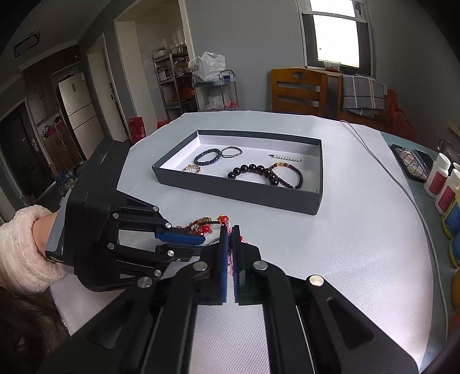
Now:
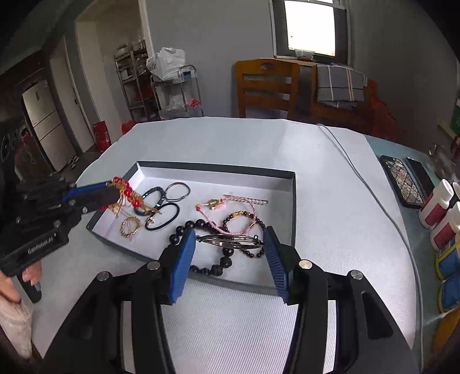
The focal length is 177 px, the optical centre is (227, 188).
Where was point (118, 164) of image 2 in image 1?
[172, 138]
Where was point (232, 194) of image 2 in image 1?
[274, 154]
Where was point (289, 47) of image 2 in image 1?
[318, 59]
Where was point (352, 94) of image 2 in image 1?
[374, 102]
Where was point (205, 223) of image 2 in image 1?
[256, 166]
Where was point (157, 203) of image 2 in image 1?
[214, 158]
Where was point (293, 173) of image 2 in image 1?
[320, 141]
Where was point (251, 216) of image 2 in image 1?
[290, 166]
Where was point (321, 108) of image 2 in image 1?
[346, 115]
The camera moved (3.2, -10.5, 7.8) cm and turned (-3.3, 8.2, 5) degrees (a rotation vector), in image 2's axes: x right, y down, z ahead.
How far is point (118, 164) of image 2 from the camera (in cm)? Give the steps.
Match in image 1: (172, 138)
Lens distortion: too large to triangulate
Depth by eye ≈ 40.1 cm
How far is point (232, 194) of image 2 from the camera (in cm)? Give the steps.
Match in image 1: (274, 154)
Lens distortion: small
Without the rotation = (274, 154) rotated by (3.3, -8.2, -5) degrees = (245, 141)
Disparity in y = 141 - 194 = -53 px
Pixels from centre = 141 - 188 = -47 px
Depth = (focal length * move down - pixels from centre * move ahead) / disparity = (177 * (-10.5) - (-47) * 7.8) / (-53) = (-1858.5 - (-366.6)) / (-53) = -1491.9 / (-53) = 28.1 cm
